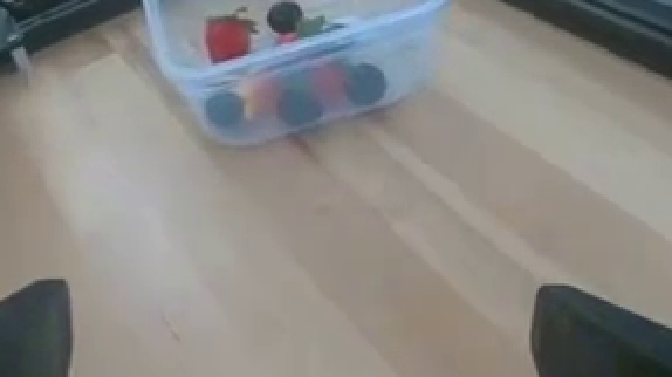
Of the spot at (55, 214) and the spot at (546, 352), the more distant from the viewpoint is the spot at (55, 214).
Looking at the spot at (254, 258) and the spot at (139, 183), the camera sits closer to the spot at (254, 258).
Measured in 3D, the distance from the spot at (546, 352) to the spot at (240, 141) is 366mm.
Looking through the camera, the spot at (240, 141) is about 460mm away.
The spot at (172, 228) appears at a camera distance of 418mm.
